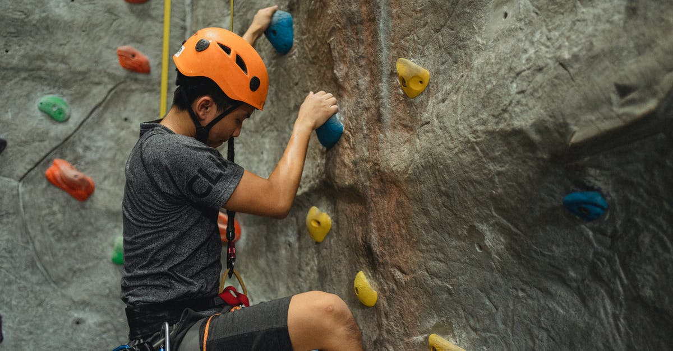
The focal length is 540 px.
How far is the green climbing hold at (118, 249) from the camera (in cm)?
244.3
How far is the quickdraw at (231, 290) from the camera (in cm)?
169.8
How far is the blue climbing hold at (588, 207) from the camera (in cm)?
114.5
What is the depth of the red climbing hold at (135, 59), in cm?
243.2
